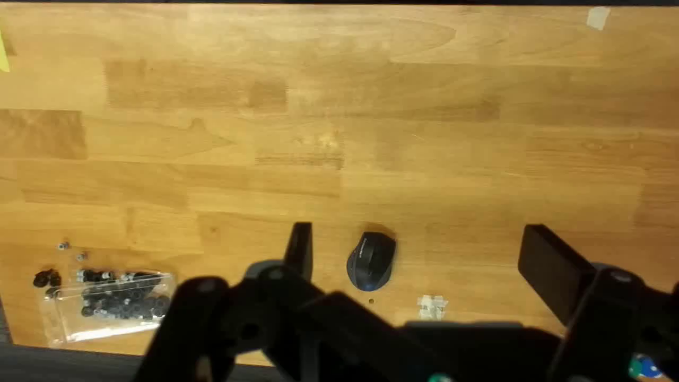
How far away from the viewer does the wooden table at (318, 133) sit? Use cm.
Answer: I'd say 56.8cm.
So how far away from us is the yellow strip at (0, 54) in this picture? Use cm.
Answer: It's roughly 57.7cm from the lens.
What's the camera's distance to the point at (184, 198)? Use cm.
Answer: It's about 62.2cm away.
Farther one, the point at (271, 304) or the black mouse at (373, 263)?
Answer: That's the black mouse at (373, 263).
